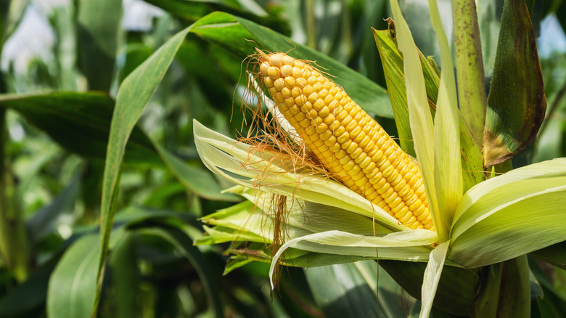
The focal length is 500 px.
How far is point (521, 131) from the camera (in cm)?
34.1
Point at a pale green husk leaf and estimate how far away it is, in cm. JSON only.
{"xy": [359, 242], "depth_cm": 33.7}
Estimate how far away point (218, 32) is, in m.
0.470
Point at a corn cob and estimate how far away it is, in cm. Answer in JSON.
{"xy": [347, 139], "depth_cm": 35.5}
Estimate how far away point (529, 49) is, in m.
0.329
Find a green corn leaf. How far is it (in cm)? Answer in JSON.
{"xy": [123, 129], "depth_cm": 40.3}
